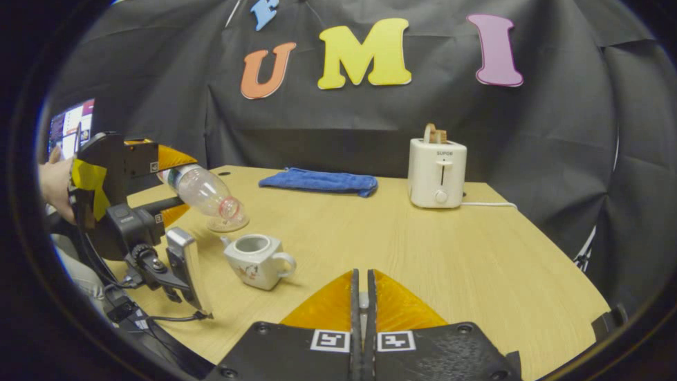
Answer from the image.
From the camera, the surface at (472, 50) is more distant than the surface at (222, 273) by 16.7 centimeters.
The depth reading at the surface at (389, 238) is 37.9 centimeters.
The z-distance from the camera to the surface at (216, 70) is 93.9 centimeters.
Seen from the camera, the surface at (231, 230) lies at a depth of 40.4 centimeters.
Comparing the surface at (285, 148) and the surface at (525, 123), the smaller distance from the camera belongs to the surface at (525, 123).
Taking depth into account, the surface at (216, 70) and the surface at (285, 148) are 74.2 centimeters apart.
